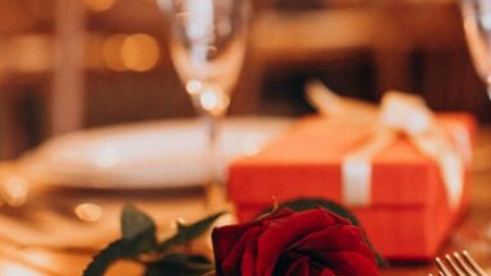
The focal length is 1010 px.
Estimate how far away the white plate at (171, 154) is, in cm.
109.7
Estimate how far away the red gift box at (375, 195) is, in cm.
73.4
